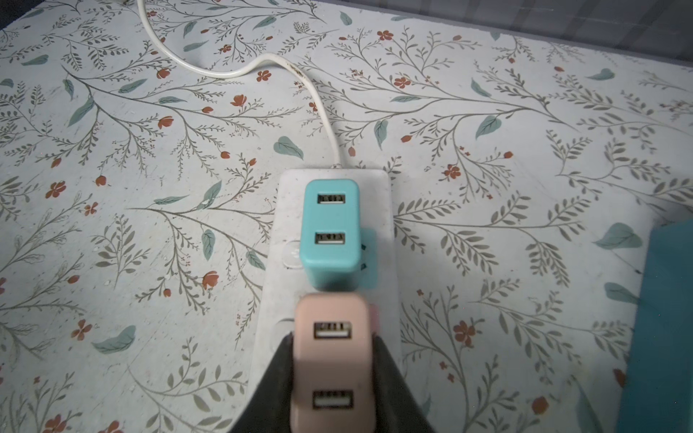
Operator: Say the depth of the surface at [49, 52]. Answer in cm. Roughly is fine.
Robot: 30 cm
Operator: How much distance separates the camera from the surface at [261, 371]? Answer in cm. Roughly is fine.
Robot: 12 cm
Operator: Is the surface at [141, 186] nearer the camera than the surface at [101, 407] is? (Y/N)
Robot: N
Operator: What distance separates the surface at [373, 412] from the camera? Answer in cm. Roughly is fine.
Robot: 7 cm
